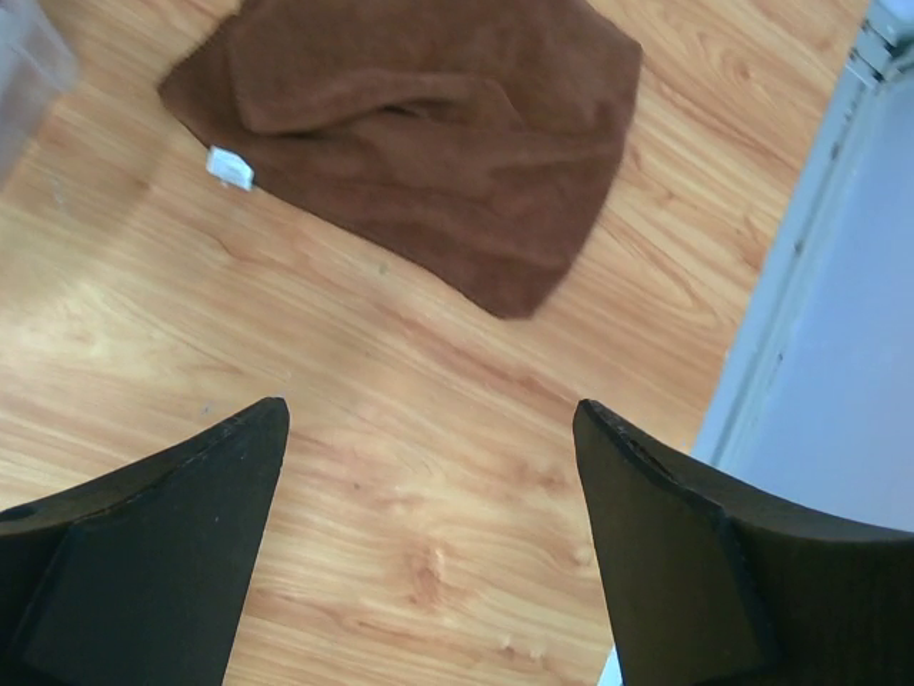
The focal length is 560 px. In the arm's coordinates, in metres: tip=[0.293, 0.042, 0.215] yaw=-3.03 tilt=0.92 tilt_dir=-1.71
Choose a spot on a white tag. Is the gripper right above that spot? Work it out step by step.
White tag: at (223, 163)
Going straight down, the gripper lands at: (337, 373)
Offset right in the image ≈ -0.066 m
Offset up in the image ≈ 0.120 m
Image right, in the arm's axes = (cos(yaw), sin(yaw)) = (cos(-3.03), sin(-3.03)) = (-0.994, -0.111)
Image up, in the arm's axes = (-sin(yaw), cos(yaw)) = (0.111, -0.994)
Move = offset right * image right + offset up * image up = -0.066 * (-0.994, -0.111) + 0.120 * (0.111, -0.994) = (0.079, -0.112) m
New position = tip + move = (0.293, 0.042) + (0.079, -0.112) = (0.372, -0.070) m
Length of the move = sqrt(0.079^2 + (-0.112)^2) = 0.137 m
Lined up (within 0.02 m)? 0.137 >= 0.02, so no
